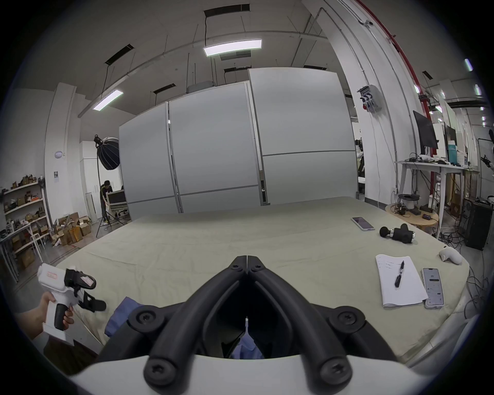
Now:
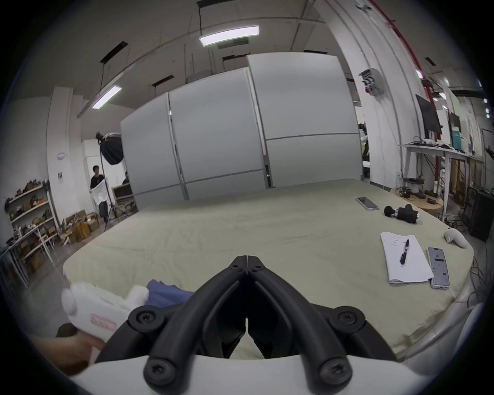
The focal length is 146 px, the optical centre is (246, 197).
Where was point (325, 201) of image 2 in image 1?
[320, 221]
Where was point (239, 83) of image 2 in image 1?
[239, 97]
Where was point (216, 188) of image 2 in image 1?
[211, 202]
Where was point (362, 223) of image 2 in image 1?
[357, 245]
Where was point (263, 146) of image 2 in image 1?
[259, 162]
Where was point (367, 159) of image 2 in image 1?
[363, 175]
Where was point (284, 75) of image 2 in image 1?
[283, 91]
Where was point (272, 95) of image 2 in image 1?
[271, 111]
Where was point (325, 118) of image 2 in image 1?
[322, 135]
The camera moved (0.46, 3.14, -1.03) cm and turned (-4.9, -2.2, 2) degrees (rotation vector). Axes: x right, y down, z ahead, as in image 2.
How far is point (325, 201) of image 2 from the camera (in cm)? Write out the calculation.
Same point in image 1: (320, 221)
Lens distortion: too large to triangulate
Estimated depth ≈ 71.2 cm
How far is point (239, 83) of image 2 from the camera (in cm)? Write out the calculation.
Same point in image 1: (239, 97)
Lens distortion: too large to triangulate
Estimated depth ≈ 129.9 cm
